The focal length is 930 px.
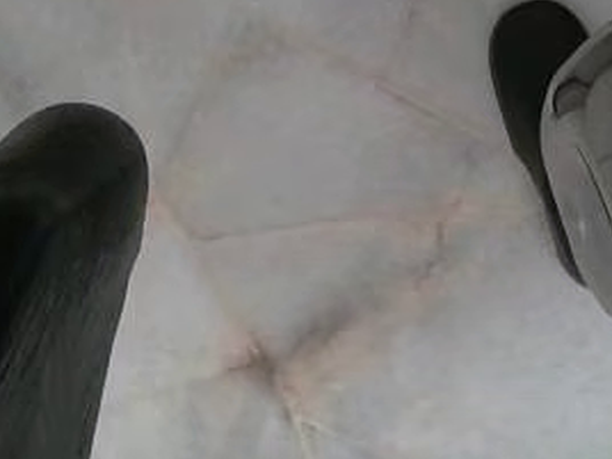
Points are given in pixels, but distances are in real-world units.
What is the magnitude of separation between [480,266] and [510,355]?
0.06 meters

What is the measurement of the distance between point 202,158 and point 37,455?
54.3 cm

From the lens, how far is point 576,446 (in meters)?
0.62

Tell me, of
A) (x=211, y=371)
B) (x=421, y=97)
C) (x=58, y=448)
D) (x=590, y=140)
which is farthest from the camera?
(x=211, y=371)

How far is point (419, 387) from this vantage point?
2.073 ft

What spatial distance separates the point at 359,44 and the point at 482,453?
284mm

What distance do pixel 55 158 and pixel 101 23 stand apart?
0.54 meters

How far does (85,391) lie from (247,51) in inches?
20.39

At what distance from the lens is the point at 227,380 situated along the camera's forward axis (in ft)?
2.14

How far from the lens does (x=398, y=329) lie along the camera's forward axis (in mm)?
624

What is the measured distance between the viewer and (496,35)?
0.56 metres

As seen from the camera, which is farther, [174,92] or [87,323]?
[174,92]

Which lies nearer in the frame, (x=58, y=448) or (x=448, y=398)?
(x=58, y=448)

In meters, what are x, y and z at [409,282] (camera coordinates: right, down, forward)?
(0.069, 0.033, 0.615)

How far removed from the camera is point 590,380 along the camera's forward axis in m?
0.61

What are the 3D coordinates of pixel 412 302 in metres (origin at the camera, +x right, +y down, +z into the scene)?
(0.070, 0.047, 0.618)

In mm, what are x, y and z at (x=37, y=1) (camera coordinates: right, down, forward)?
(-173, -148, 603)

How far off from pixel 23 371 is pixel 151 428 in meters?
0.62

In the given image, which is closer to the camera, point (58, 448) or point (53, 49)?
point (58, 448)

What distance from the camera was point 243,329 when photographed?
0.64 m

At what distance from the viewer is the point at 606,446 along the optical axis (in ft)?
2.04

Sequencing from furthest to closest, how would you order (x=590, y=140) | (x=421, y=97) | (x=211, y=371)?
1. (x=211, y=371)
2. (x=421, y=97)
3. (x=590, y=140)

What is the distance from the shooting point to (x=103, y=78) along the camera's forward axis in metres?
0.61
